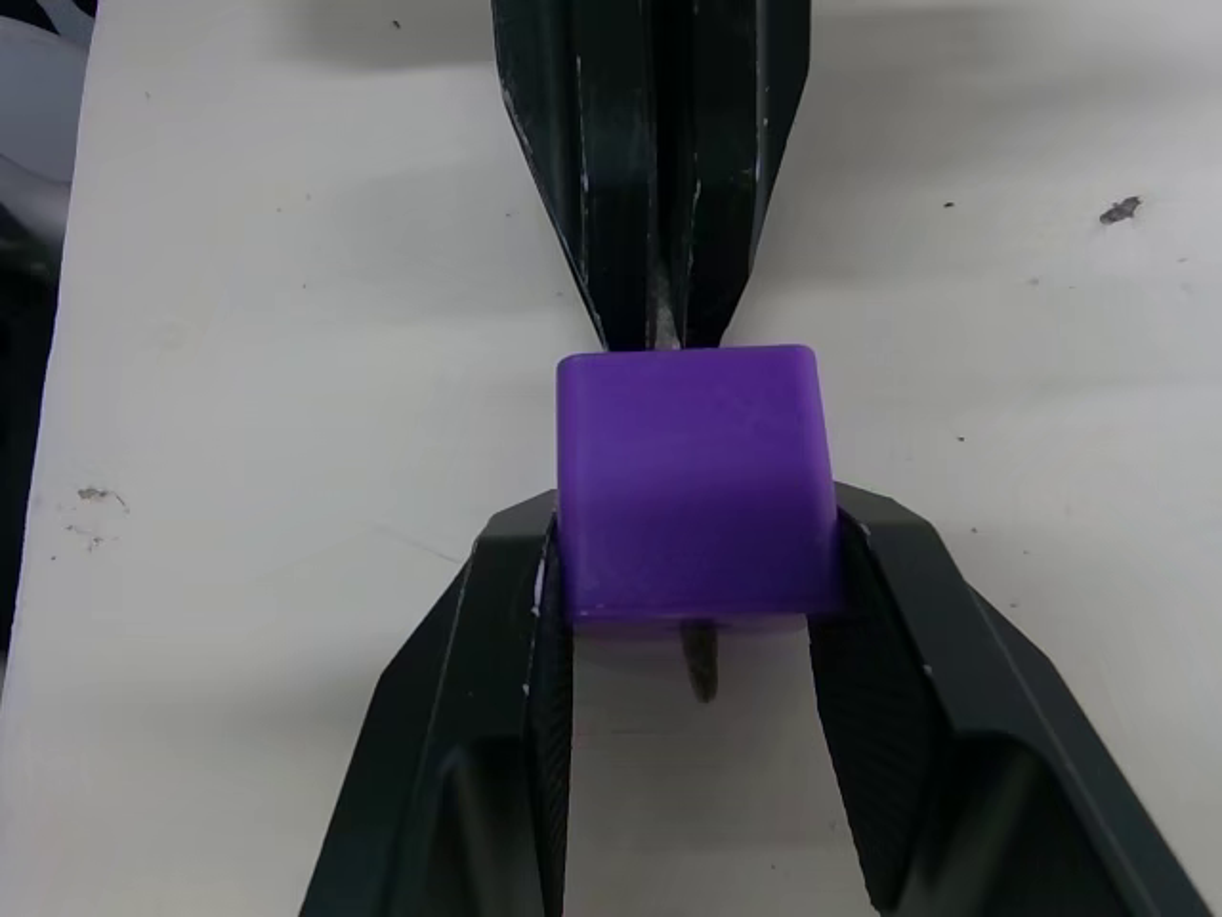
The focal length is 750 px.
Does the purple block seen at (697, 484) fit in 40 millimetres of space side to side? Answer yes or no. Yes
